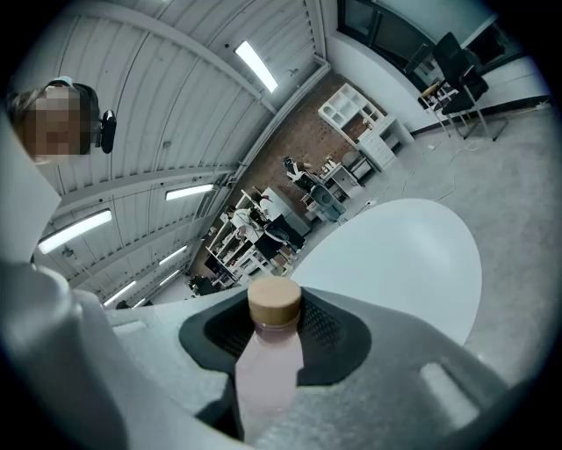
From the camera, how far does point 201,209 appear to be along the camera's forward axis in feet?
12.67

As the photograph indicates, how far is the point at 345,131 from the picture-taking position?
263.8 cm

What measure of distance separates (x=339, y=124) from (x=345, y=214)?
2.10 meters

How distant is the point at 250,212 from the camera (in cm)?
225.5

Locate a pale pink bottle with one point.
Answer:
(265, 365)

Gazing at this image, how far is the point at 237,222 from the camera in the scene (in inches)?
88.68

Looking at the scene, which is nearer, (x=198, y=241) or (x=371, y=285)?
(x=371, y=285)

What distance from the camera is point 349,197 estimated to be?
278.1cm

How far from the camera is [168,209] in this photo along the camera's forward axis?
2783 millimetres

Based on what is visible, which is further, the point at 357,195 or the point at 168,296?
the point at 168,296

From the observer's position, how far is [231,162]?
355.1 cm

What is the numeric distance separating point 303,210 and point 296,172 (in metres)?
1.61

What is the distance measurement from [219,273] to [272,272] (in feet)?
10.38

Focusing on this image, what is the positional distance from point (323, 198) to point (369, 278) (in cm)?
232.3

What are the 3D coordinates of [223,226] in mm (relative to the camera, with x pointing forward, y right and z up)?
(4143, -1774, -144)

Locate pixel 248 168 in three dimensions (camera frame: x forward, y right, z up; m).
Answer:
(3.812, -0.880, 1.617)

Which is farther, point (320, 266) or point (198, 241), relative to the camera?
point (198, 241)

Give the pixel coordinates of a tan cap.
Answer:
[274, 303]

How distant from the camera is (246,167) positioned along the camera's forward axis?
368.5cm
